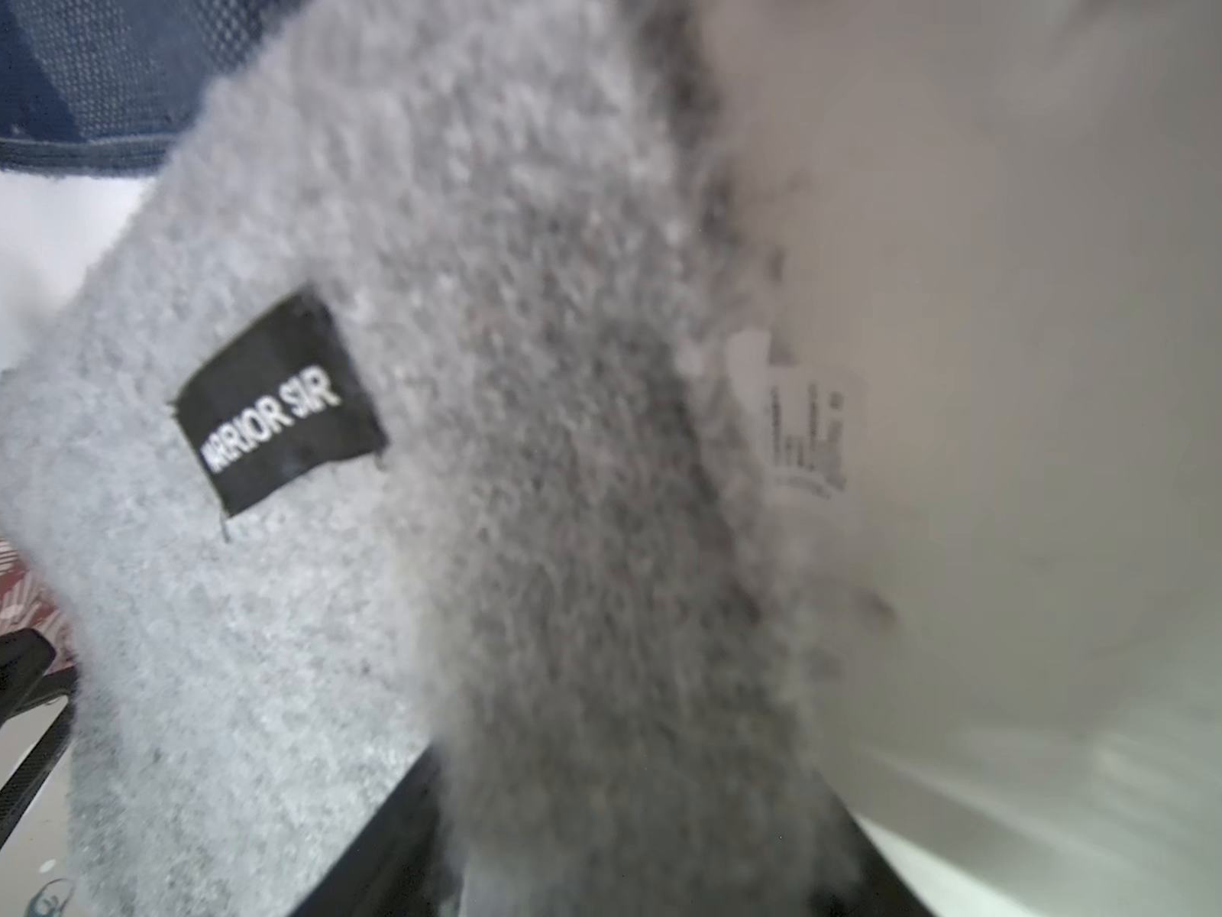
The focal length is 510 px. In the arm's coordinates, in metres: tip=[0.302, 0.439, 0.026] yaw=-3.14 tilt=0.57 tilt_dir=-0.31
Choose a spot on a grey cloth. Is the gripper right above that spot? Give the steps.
Grey cloth: pixel (255, 613)
Going straight down, the gripper lands at: (643, 696)
Error right in the picture: about -0.070 m
Error up in the picture: about 0.016 m
Picture right, in the arm's axes = (cos(yaw), sin(yaw)) = (cos(-3.14), sin(-3.14)) = (-1.000, -0.002)
Picture up, in the arm's axes = (-sin(yaw), cos(yaw)) = (0.002, -1.000)
Move = error right * picture right + error up * picture up = -0.070 * (-1.000, -0.002) + 0.016 * (0.002, -1.000) = (0.070, -0.016) m
Target = tip + move = (0.302, 0.439) + (0.070, -0.016) = (0.372, 0.423) m
Distance to move = sqrt(0.070^2 + (-0.016)^2) = 0.072 m
Lined up (within 0.02 m)? 0.072 >= 0.02, so no
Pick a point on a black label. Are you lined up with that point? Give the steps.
Black label: pixel (276, 412)
Going straight down, the gripper lands at: (643, 696)
Error right in the picture: about -0.048 m
Error up in the picture: about 0.058 m
Picture right, in the arm's axes = (cos(yaw), sin(yaw)) = (cos(-3.14), sin(-3.14)) = (-1.000, -0.002)
Picture up, in the arm's axes = (-sin(yaw), cos(yaw)) = (0.002, -1.000)
Move = error right * picture right + error up * picture up = -0.048 * (-1.000, -0.002) + 0.058 * (0.002, -1.000) = (0.048, -0.058) m
Target = tip + move = (0.302, 0.439) + (0.048, -0.058) = (0.350, 0.381) m
Distance to move = sqrt(0.048^2 + (-0.058)^2) = 0.075 m
Lined up (within 0.02 m)? 0.075 >= 0.02, so no
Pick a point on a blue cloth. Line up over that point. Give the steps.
Blue cloth: pixel (56, 87)
Going straight down, the gripper lands at: (643, 696)
Error right in the picture: about -0.161 m
Error up in the picture: about 0.120 m
Picture right, in the arm's axes = (cos(yaw), sin(yaw)) = (cos(-3.14), sin(-3.14)) = (-1.000, -0.002)
Picture up, in the arm's axes = (-sin(yaw), cos(yaw)) = (0.002, -1.000)
Move = error right * picture right + error up * picture up = -0.161 * (-1.000, -0.002) + 0.120 * (0.002, -1.000) = (0.161, -0.120) m
Target = tip + move = (0.302, 0.439) + (0.161, -0.120) = (0.463, 0.319) m
Distance to move = sqrt(0.161^2 + (-0.120)^2) = 0.201 m
Lined up before the move (within 0.02 m)? 0.201 >= 0.02, so no
